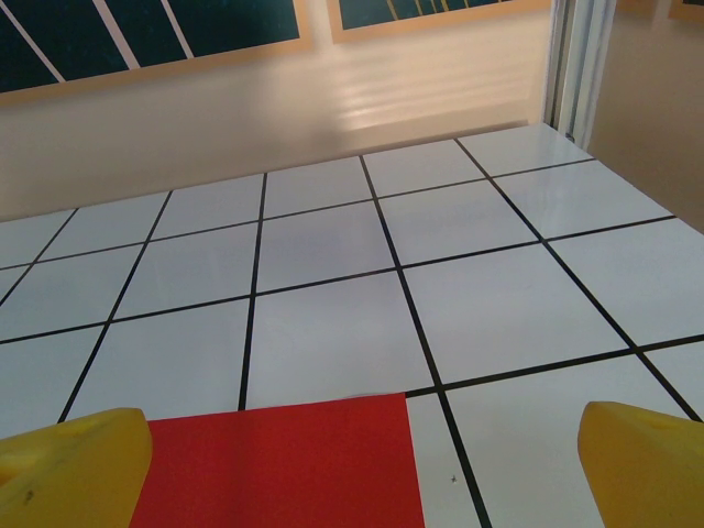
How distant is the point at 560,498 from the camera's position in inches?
6.56

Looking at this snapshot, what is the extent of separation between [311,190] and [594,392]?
0.937ft

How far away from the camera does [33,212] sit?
0.480 meters

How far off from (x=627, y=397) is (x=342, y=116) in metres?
0.375

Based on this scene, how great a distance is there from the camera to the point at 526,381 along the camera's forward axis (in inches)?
8.29

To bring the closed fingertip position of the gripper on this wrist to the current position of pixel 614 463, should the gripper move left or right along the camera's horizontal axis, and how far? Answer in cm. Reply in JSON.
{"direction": "right", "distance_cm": 4.7}

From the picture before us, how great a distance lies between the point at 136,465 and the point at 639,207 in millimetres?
347

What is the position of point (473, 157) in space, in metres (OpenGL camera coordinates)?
(0.116, 0.105, -0.413)

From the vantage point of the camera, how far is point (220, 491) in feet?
0.616

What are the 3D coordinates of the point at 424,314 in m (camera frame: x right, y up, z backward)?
(0.043, -0.027, -0.258)

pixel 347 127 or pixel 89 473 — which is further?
pixel 347 127

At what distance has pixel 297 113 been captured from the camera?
45.8cm

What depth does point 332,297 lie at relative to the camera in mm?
281

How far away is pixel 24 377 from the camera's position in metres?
0.262

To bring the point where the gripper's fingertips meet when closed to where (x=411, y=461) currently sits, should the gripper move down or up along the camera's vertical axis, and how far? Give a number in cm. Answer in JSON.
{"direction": "down", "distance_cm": 4.9}

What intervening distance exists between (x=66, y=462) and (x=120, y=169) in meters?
0.468

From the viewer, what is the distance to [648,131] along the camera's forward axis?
0.383 m

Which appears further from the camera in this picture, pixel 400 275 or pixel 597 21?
pixel 597 21

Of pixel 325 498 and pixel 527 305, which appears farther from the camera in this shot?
pixel 527 305

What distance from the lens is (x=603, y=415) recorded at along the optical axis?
8.4cm

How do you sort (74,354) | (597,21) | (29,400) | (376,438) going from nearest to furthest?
1. (376,438)
2. (29,400)
3. (74,354)
4. (597,21)

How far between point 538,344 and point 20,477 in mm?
220

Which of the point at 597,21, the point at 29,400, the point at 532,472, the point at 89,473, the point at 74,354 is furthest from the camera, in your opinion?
the point at 597,21

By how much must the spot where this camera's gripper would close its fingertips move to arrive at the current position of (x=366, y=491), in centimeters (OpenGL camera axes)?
(0.4, -5.8, -8.6)

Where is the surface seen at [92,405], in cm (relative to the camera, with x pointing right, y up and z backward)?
(-14.2, -7.5, -23.7)

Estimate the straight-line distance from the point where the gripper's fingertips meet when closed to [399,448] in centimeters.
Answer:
11.1

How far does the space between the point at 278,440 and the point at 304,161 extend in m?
0.347
